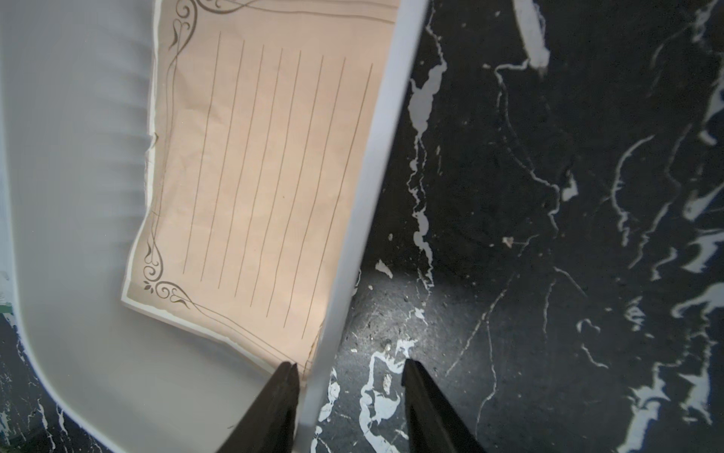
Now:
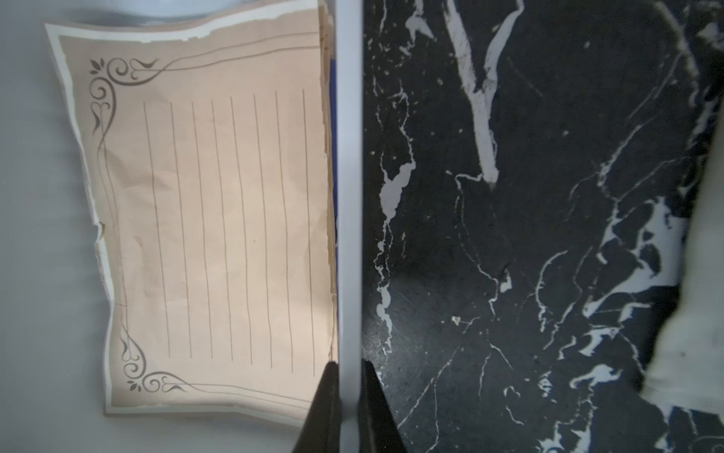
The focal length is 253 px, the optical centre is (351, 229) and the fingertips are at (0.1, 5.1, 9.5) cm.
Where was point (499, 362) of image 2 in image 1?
[569, 289]
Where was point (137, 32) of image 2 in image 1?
out of view
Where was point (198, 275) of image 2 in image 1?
[226, 210]
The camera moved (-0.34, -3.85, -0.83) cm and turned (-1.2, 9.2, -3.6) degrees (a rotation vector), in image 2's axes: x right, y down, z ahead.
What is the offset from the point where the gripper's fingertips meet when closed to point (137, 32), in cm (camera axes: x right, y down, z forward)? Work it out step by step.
In image 1: out of view, so can't triangulate
Estimated depth ≈ 11.2 cm
Right of the camera ≈ -9.5 cm
Down from the camera ≈ -8.1 cm
Offset = (right, down, depth) - fingertips = (-9.5, -8.1, 11.2) - (0.1, 5.1, 9.5) = (-9.6, -13.2, 1.7) cm
Between the fingers? no
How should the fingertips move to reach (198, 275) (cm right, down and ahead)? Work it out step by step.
In image 1: (226, 210)
Lens distortion: small
Without the rotation = (226, 210) rotated by (1.2, -9.2, 3.6) degrees = (172, 192)
Disparity in y = 192 - 275 = -83 px
Pixels from centre = 192 - 229 = -37 px
Depth = (focal length × move down - pixels from centre × move ahead) / disparity = (253 × (-3.85) - (-37) × (-0.83)) / (-83) = (-974.05 - 30.71) / (-83) = -1004.76 / (-83) = 12.1 cm
Right of the camera ≈ -7.3 cm
Down from the camera ≈ 2.0 cm
Offset = (right, down, depth) - fingertips = (-7.3, 2.0, 12.1) - (0.1, 5.1, 9.5) = (-7.4, -3.1, 2.6) cm
Between the fingers? no
